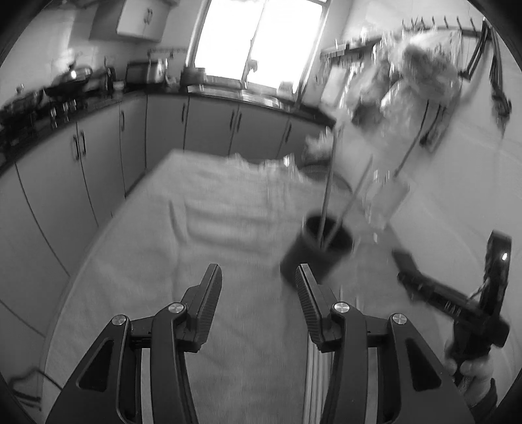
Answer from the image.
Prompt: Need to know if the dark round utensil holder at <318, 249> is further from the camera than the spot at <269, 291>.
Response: no

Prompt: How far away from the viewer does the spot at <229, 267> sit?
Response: 30.4 centimeters

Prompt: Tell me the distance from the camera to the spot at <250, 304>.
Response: 26.5 centimeters

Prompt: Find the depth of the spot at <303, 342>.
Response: 23.6 centimeters

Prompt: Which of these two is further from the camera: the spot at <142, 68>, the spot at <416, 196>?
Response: the spot at <142, 68>

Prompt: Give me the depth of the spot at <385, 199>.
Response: 49.0 centimeters

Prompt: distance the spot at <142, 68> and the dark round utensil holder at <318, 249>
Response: 164.7 centimeters

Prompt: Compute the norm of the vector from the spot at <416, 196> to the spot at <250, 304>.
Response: 69.0 centimeters

